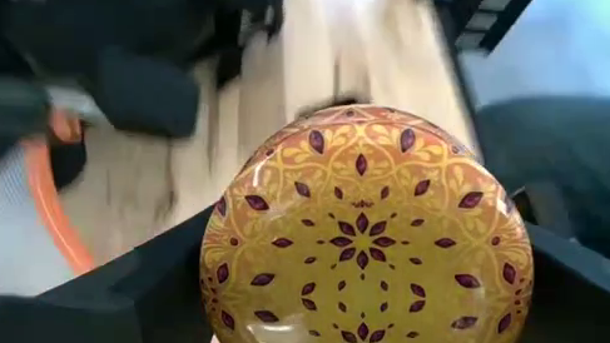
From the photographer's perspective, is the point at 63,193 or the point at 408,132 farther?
the point at 63,193

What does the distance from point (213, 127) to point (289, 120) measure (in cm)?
6.8

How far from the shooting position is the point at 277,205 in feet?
0.231

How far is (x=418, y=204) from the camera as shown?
0.068m

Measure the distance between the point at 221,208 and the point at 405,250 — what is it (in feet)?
0.110

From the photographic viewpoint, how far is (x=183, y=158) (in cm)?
33.6

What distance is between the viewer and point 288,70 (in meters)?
0.398

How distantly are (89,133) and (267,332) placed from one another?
1.035 feet

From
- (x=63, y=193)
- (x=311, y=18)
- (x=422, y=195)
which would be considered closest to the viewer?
(x=422, y=195)

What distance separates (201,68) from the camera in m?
0.381

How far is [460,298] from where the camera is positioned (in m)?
0.071

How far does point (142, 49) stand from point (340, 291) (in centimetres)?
22.5

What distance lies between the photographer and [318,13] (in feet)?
1.459

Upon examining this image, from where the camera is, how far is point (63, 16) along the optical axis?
17.0 centimetres

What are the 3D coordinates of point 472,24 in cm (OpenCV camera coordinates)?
(23.2, -20.4, 54.3)

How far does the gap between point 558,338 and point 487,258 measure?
0.064 ft

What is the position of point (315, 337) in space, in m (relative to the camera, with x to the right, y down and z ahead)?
(0.002, 0.030, 0.074)

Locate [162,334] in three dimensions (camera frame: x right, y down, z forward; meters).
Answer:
(-0.023, 0.026, 0.066)

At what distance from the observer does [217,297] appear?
0.249 ft

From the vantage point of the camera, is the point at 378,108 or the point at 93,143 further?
the point at 93,143

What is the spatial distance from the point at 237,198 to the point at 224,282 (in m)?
0.016

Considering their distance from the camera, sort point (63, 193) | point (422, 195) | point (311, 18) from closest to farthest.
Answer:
1. point (422, 195)
2. point (63, 193)
3. point (311, 18)

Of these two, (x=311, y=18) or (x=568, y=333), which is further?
(x=311, y=18)
